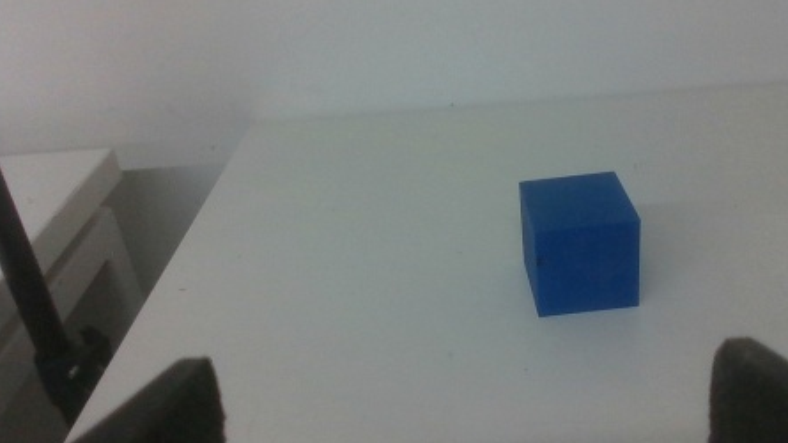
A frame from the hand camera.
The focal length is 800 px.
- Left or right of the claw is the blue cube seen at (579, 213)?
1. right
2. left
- 1
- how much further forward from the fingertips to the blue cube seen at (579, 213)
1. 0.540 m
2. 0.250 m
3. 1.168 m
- 2
